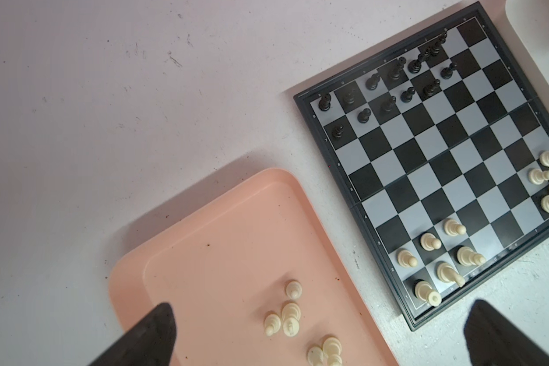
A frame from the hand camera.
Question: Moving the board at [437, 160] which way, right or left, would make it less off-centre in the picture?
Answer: Left

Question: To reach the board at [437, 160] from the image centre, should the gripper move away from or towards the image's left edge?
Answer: Away from

